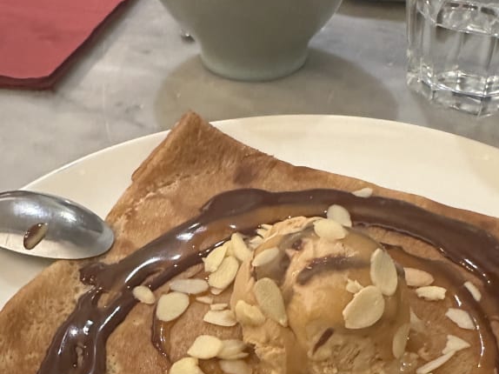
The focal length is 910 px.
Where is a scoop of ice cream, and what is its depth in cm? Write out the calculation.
Pixel: (322, 304)
Endpoints: (246, 261), (403, 350)
Size in the image = √((403 - 246)² + (350 - 261)²) = 180 px
Real size ≈ 5.4 cm
Depth = focal length × real size / size in the image = 910 × 5.4 / 180 = 27.3 cm
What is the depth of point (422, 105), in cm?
40.9
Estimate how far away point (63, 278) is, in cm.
29.3
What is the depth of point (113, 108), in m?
0.40
